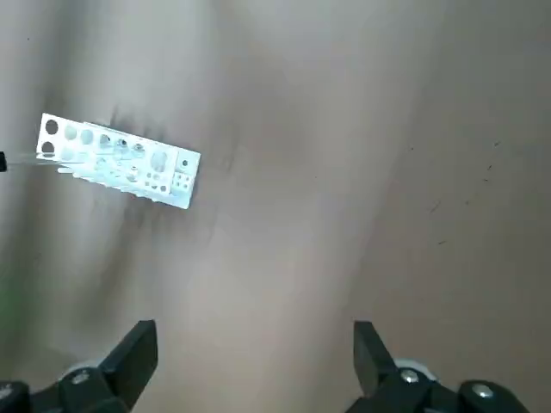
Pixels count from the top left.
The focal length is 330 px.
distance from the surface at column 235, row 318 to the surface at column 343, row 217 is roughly 25.9 centimetres
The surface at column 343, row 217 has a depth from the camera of 54.4 centimetres.
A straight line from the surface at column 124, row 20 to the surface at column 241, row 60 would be 21.6 centimetres long.
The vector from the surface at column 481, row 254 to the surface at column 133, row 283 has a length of 59.3 centimetres.
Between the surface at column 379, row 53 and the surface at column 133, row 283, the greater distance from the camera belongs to the surface at column 133, row 283.
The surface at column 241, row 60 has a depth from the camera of 54.0 centimetres.
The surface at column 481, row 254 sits 52.0 centimetres from the camera.
